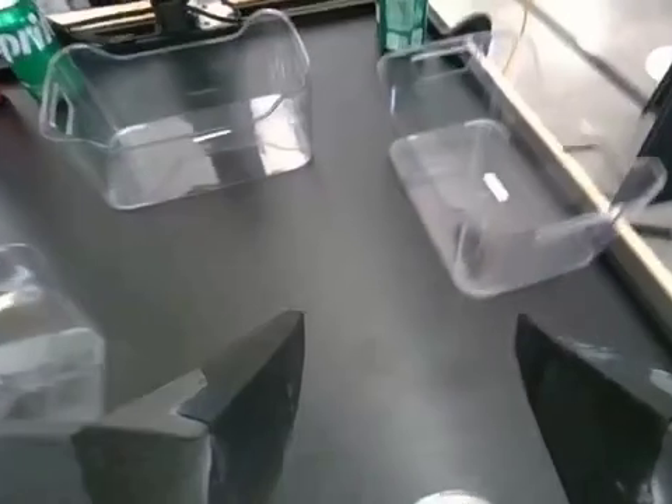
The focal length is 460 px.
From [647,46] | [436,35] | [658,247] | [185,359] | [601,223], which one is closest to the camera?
[601,223]

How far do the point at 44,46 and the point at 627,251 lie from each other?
27.42 inches

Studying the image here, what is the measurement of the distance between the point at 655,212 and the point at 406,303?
59.03 inches

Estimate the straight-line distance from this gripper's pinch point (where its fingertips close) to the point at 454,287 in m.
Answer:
0.319

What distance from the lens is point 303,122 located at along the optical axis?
46.9 cm

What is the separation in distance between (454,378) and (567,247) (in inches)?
5.67

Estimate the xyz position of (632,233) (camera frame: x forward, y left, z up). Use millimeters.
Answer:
(419, -287, 18)

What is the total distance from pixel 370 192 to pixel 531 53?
200.6cm

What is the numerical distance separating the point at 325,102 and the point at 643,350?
0.450 metres

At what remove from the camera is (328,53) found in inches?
26.06

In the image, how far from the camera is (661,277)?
0.388m

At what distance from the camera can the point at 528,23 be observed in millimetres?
2239

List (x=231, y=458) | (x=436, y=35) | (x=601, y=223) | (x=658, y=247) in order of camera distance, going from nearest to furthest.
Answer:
1. (x=231, y=458)
2. (x=601, y=223)
3. (x=436, y=35)
4. (x=658, y=247)

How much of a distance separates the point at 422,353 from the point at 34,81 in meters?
0.583

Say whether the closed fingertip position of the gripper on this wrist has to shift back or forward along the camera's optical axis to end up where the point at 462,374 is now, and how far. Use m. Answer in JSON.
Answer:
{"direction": "forward", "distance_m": 0.255}

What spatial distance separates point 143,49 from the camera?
0.536m

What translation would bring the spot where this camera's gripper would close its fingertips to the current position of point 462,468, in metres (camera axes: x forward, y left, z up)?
(0.213, -0.074, -0.138)

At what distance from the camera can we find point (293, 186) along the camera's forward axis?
504 millimetres

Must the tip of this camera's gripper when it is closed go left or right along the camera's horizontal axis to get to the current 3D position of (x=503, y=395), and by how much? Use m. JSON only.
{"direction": "right", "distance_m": 0.115}

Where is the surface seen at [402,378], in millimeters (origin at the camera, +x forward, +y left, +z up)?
(365, -54, -103)

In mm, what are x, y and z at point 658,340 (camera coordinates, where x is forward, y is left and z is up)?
(364, -274, -75)

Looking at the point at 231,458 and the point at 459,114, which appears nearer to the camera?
the point at 231,458

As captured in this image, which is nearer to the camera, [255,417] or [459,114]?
[255,417]

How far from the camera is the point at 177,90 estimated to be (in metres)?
0.579

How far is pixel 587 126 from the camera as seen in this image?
174.8cm

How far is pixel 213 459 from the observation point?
0.222 feet

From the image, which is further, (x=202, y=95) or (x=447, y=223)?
(x=202, y=95)
